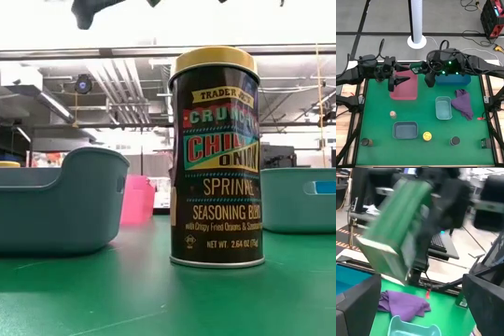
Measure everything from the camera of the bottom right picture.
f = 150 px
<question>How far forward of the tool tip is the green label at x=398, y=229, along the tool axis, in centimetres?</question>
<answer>Roughly 0.8 cm.</answer>
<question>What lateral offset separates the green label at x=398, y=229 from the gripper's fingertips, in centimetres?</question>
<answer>1.7 cm left.</answer>
